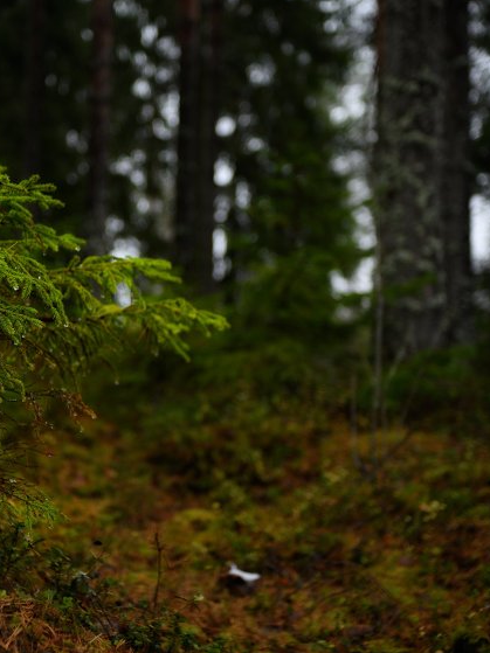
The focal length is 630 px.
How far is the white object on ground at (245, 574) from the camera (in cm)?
448.8
